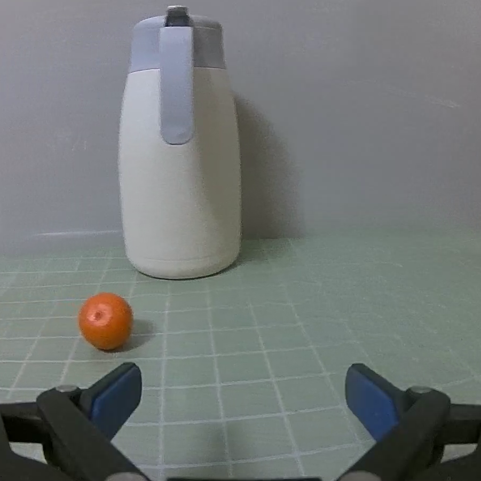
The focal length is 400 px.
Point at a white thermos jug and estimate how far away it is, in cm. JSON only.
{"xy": [169, 178], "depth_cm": 34.4}
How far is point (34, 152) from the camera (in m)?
0.428
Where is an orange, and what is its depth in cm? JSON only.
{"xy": [104, 316], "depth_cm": 26.3}
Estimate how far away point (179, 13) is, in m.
0.285
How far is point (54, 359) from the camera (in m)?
0.265
